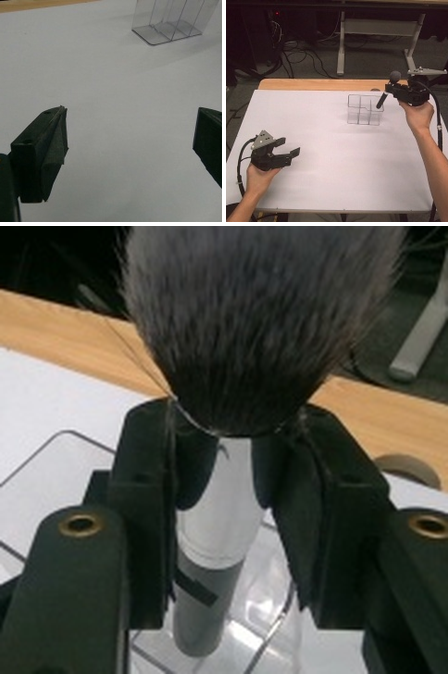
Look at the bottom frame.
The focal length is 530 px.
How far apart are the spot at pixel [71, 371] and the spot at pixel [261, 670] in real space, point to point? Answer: Approx. 32.1cm
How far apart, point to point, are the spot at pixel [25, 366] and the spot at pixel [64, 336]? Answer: Approx. 7.0cm
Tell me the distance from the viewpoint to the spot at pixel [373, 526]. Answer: Approx. 7.9cm
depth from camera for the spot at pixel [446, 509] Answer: Approx. 31.5cm
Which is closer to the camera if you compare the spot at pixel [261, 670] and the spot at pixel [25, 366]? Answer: The spot at pixel [261, 670]
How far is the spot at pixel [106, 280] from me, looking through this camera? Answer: Approx. 160.5cm
